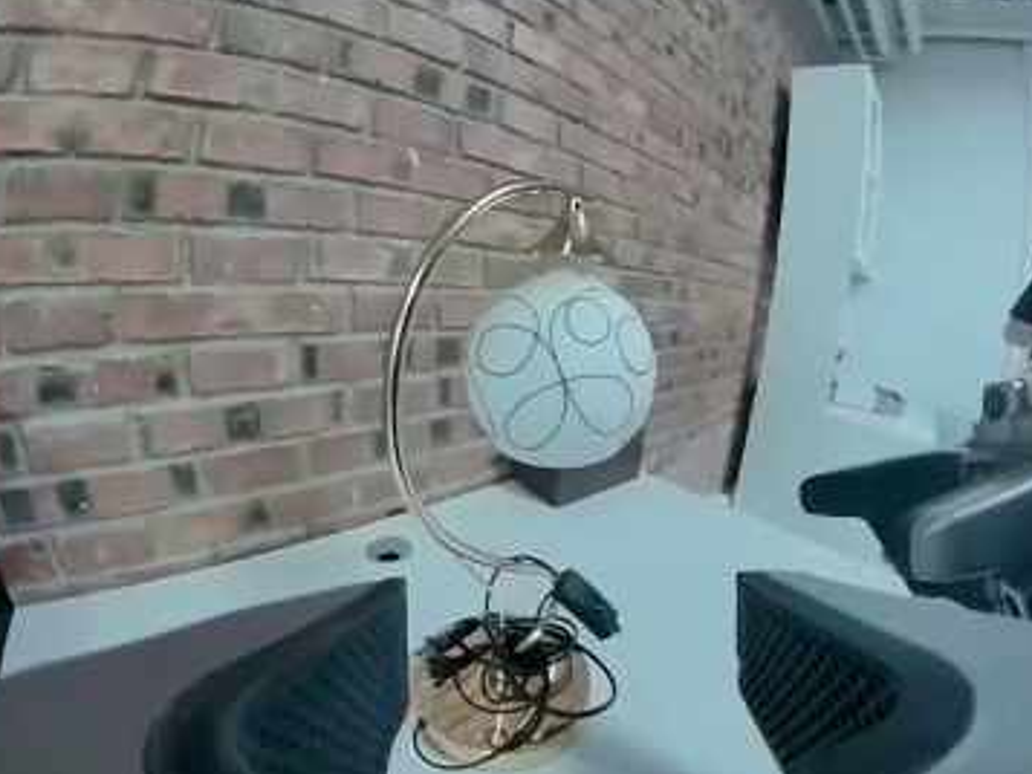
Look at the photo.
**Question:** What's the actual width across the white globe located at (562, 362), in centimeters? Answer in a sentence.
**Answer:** For the white globe located at (562, 362), the width is 11.8 cm.

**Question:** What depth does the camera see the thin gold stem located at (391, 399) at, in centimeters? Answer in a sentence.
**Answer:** The estimated depth of the thin gold stem located at (391, 399) from the camera is 20.3 cm.

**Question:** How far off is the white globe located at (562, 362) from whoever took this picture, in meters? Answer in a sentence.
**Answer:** The z-distance from the camera to the white globe located at (562, 362) is 0.246 m.

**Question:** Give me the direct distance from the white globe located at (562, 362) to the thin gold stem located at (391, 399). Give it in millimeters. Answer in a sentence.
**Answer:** The segment joining the white globe located at (562, 362) and the thin gold stem located at (391, 399) has a length of 95 mm.

